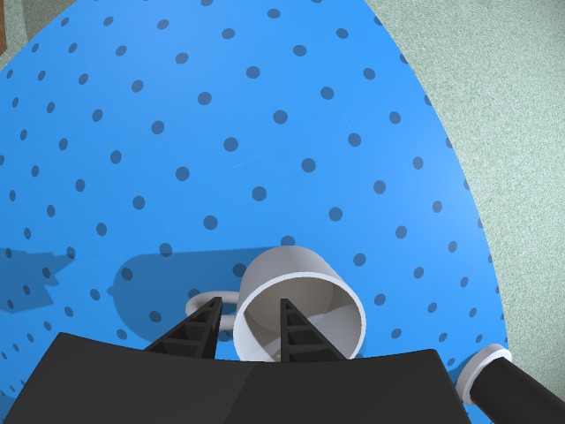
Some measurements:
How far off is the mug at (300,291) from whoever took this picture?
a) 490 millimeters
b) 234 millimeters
b
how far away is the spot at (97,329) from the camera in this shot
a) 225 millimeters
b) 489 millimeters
a
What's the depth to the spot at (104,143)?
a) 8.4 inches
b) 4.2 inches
a
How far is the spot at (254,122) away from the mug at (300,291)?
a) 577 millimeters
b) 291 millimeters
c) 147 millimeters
c
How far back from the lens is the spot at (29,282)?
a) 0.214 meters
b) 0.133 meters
a
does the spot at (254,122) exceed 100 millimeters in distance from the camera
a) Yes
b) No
a
